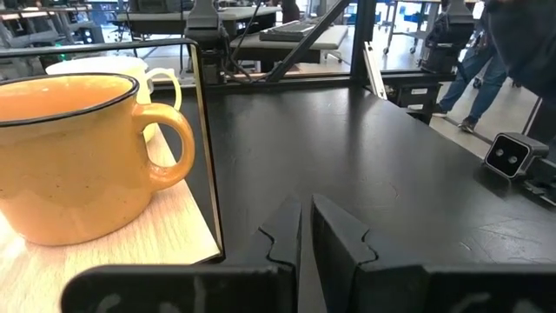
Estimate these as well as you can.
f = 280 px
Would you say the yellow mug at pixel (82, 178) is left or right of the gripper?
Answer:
left
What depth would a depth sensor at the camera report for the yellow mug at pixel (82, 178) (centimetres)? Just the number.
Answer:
17.8
